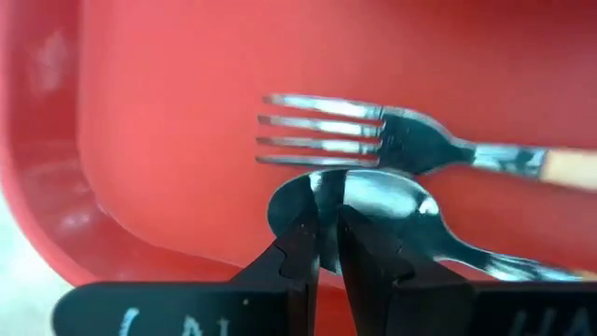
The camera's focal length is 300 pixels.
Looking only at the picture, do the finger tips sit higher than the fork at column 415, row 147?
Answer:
No
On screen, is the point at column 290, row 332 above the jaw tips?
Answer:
No
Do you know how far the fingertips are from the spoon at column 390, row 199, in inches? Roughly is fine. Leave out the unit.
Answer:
1
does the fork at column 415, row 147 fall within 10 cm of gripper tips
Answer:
Yes
